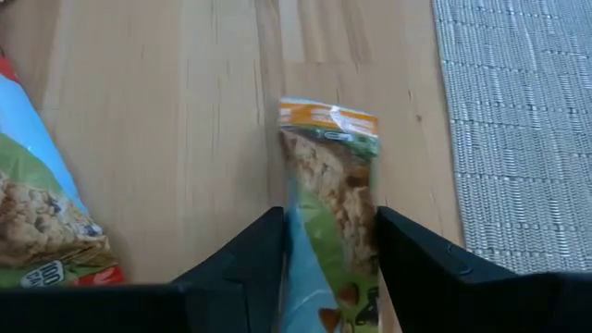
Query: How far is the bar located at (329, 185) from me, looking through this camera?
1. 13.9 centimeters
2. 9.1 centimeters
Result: 2. 9.1 centimeters
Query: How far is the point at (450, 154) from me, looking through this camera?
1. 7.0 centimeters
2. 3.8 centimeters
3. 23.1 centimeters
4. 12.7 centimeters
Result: 4. 12.7 centimeters
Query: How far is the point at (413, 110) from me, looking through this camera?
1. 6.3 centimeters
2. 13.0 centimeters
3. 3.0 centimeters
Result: 2. 13.0 centimeters
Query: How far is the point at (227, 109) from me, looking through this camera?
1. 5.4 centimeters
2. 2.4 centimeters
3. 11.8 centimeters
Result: 3. 11.8 centimeters
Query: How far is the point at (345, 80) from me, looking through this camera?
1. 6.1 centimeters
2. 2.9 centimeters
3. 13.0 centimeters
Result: 3. 13.0 centimeters
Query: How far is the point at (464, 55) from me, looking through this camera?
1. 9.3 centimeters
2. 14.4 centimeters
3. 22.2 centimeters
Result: 2. 14.4 centimeters
